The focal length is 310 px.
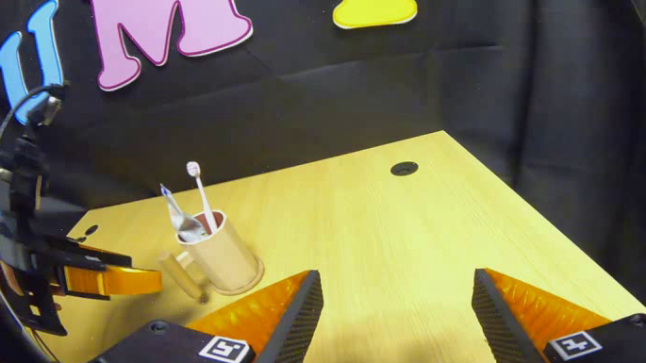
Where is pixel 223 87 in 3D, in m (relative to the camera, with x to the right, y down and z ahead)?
(-0.207, -0.203, 0.561)

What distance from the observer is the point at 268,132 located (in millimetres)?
633

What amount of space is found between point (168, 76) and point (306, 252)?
0.466 meters

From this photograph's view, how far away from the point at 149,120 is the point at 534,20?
2.839ft

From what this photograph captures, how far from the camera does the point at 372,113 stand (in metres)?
0.621

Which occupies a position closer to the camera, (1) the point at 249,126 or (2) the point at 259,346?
(2) the point at 259,346

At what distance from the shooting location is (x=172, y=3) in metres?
0.439

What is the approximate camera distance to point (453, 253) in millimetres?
332

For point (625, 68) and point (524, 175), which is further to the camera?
point (524, 175)

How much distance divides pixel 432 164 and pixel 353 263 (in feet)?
0.931

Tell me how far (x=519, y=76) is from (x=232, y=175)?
0.709 m

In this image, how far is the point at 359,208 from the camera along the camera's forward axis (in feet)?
1.539

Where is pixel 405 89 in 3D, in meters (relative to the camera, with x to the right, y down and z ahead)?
(0.166, -0.216, 0.588)

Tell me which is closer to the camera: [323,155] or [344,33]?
[344,33]

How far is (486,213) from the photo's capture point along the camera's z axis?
376 mm

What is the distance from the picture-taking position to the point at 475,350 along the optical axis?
8.30 inches

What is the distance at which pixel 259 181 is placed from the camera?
66.0cm

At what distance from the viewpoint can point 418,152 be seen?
1.941 feet

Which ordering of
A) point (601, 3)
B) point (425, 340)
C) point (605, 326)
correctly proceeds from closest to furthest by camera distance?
1. point (605, 326)
2. point (425, 340)
3. point (601, 3)

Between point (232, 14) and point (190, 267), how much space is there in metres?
0.493

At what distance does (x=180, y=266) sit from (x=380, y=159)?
17.13 inches

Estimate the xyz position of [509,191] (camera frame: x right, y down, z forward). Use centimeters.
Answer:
(27.8, 2.5, 39.9)

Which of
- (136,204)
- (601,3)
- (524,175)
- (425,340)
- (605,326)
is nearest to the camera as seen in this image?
(605,326)
